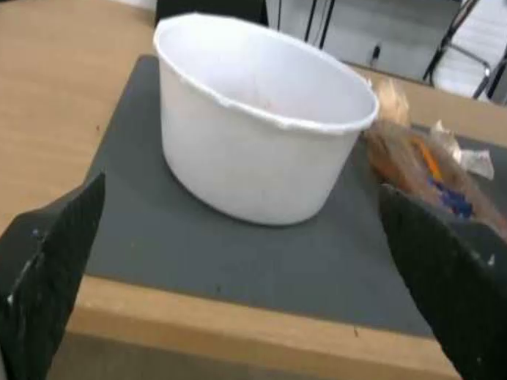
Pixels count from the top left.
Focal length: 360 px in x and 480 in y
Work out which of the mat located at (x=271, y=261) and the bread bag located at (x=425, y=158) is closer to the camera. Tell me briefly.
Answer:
Should be the mat.
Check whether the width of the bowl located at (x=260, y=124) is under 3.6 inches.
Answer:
no
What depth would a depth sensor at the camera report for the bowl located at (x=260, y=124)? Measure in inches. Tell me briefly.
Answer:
Somewhere near 10.8 inches.
